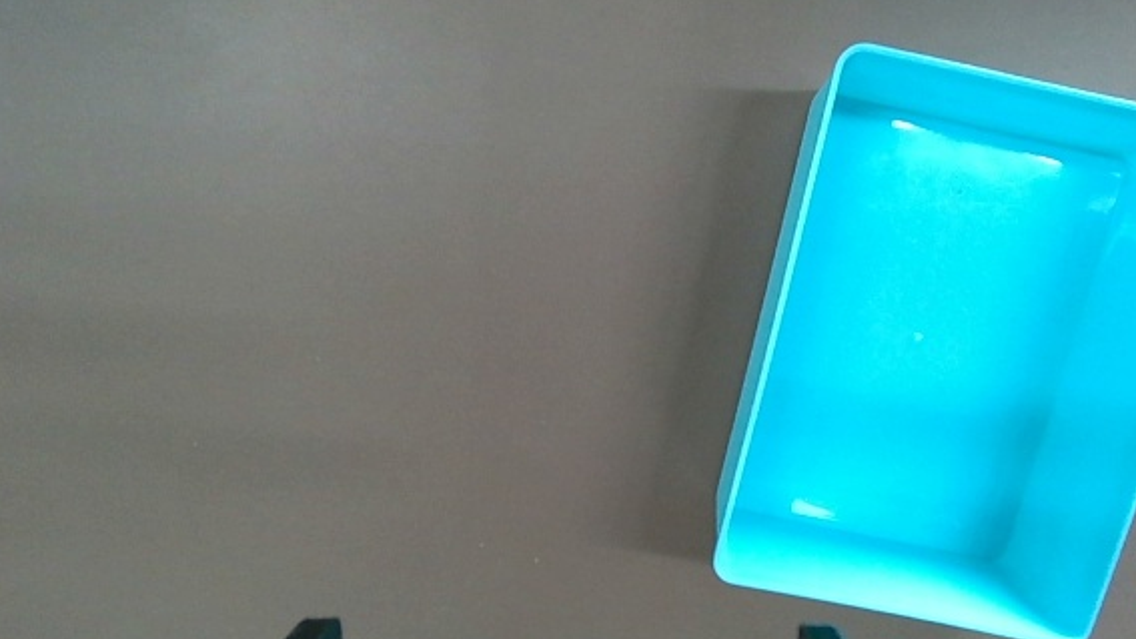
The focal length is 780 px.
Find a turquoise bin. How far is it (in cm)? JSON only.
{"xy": [1004, 251], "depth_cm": 53.2}
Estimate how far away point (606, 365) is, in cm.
55.2
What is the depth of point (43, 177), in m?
0.531
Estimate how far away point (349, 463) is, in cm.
57.0
